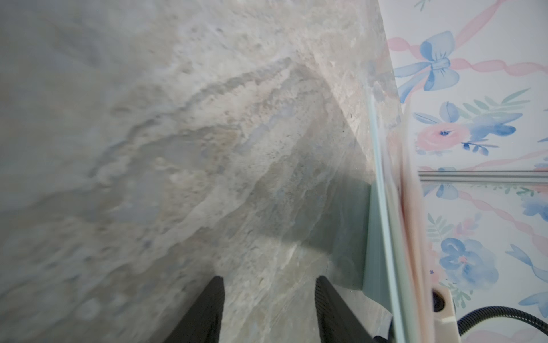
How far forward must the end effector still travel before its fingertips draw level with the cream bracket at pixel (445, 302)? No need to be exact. I'd say 0.06 m.
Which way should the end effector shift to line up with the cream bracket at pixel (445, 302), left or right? For the cream bracket at pixel (445, 302), it's right.
